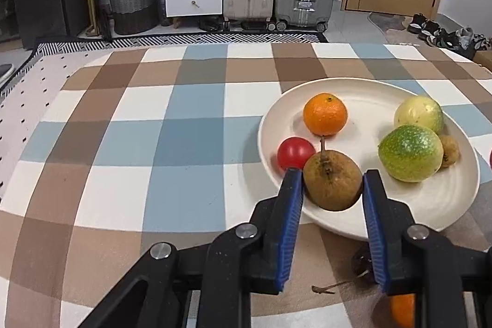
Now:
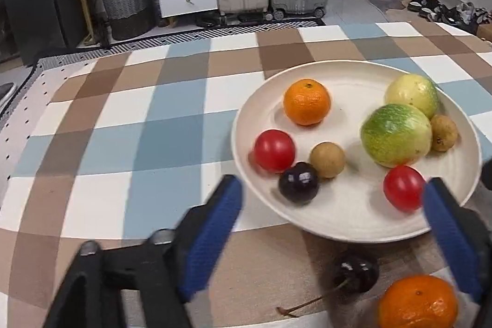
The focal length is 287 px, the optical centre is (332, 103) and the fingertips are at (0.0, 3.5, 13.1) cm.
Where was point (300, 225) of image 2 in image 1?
[325, 224]
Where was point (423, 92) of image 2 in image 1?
[429, 113]
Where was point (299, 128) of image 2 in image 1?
[316, 137]
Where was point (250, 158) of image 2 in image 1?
[273, 161]
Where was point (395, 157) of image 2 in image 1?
[410, 171]
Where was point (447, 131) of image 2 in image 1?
[451, 150]
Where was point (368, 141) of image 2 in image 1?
[386, 156]
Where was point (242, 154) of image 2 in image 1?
[267, 158]
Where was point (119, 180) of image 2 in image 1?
[138, 173]
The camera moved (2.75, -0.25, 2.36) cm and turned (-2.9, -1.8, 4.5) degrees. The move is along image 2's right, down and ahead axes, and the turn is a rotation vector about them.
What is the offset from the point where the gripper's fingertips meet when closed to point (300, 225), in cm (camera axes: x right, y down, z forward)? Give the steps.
In image 1: (325, 224)
Lens distortion: small
Without the rotation = (325, 224) rotated by (2.9, 1.8, -4.5) degrees = (343, 207)
Shift in x = 343 - 300 = 43 px
Pixels from centre = 343 - 332 = 11 px
Depth = (focal length × move right - pixels from centre × move ahead) / shift = (287 × 2.75 - 11 × 2.36) / 43 = (789.25 - 25.96) / 43 = 763.29 / 43 = 17.8 cm
Right of the camera ≈ -2.1 cm
Down from the camera ≈ 8.1 cm
From the fingertips = (right, down, depth) - fingertips = (-2.1, 8.1, 17.8) - (0.0, 3.5, 13.1) = (-2.1, 4.6, 4.7) cm
Between the fingers? no
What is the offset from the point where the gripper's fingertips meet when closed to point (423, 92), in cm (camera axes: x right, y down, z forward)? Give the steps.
In image 1: (429, 113)
Lens distortion: too large to triangulate
Depth by eye ≈ 26.1 cm
Right of the camera ≈ 8.6 cm
Down from the camera ≈ -1.0 cm
From the fingertips = (right, down, depth) - fingertips = (8.6, -1.0, 26.1) - (0.0, 3.5, 13.1) = (8.6, -4.5, 13.0) cm
Between the fingers? no
